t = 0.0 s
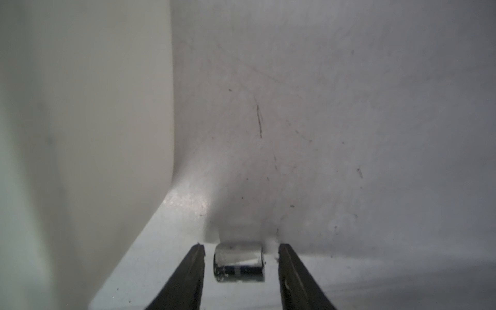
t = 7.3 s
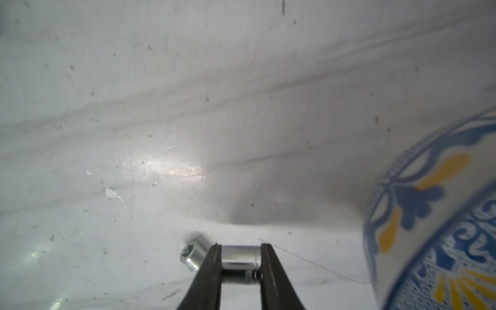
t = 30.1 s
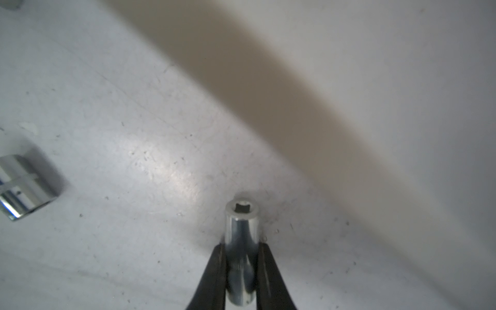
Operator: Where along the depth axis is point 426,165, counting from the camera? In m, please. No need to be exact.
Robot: Depth: 0.08 m.
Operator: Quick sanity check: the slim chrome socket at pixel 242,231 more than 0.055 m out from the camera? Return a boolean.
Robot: True
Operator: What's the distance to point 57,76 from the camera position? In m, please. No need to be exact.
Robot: It's about 0.08 m away.
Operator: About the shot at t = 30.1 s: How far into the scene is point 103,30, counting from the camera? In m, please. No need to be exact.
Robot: Close to 0.07 m.
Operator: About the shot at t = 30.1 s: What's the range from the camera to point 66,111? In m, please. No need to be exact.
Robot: Close to 0.08 m.
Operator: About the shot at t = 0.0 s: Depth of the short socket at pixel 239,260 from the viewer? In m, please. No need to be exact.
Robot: Roughly 0.09 m.
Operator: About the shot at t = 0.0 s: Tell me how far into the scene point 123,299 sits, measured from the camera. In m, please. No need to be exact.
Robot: I'd say 0.13 m.
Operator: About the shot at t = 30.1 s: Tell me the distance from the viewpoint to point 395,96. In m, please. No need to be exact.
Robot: Point 395,96 sits about 0.07 m away.
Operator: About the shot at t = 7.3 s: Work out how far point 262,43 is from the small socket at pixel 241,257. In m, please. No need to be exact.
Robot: 0.09 m or so.
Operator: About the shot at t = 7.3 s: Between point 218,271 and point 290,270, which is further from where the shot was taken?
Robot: It would be point 290,270.
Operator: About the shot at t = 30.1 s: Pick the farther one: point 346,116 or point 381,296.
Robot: My answer is point 381,296.
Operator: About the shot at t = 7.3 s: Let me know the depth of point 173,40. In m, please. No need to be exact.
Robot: It's roughly 0.08 m from the lens.
